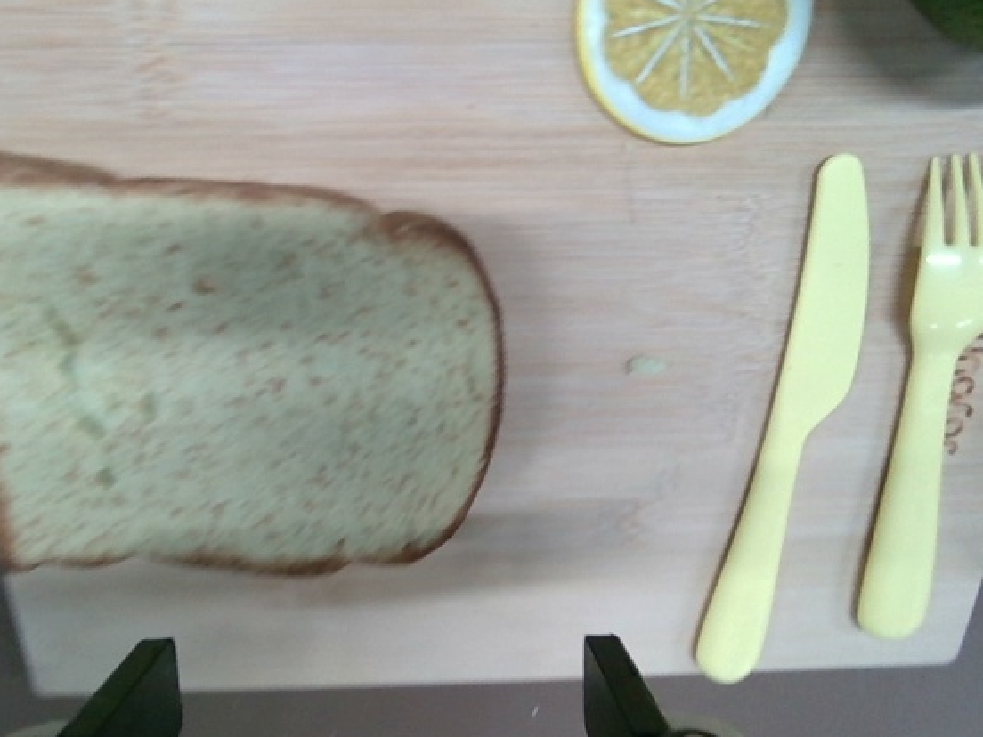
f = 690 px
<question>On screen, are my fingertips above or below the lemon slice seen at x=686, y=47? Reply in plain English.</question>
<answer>The fingertips appear below the lemon slice seen at x=686, y=47 in the photo.</answer>
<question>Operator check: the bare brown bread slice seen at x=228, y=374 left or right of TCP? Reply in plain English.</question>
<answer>To center on the bare brown bread slice seen at x=228, y=374, the arm must translate left.</answer>
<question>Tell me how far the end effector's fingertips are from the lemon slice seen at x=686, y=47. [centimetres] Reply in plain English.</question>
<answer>The Euclidean distance from the gripper fingertips to the lemon slice seen at x=686, y=47 is 16.6 centimetres.</answer>
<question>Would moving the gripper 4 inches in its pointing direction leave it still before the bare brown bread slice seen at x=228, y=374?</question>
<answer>no</answer>
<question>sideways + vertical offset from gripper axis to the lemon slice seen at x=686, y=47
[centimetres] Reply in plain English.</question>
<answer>To line the gripper up with the lemon slice seen at x=686, y=47 in its own frame, it should move 7.6 centimetres right and 14.6 centimetres up.</answer>
